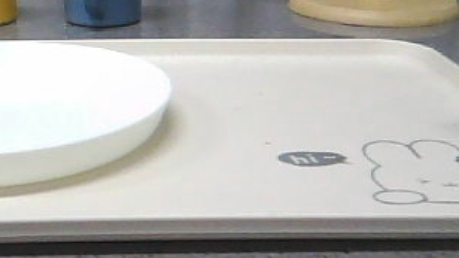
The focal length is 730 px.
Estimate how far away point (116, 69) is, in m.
0.44
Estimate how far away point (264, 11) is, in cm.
80.2
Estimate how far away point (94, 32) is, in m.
0.61
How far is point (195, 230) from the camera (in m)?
0.27
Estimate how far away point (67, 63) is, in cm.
45.9
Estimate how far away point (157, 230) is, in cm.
26.7
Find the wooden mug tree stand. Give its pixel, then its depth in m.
(377, 0), 0.665 m
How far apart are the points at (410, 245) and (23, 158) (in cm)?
15.7
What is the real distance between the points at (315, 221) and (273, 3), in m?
0.57
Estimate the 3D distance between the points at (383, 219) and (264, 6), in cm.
57.3
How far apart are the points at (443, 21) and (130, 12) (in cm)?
27.0
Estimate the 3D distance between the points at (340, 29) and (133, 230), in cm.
42.4
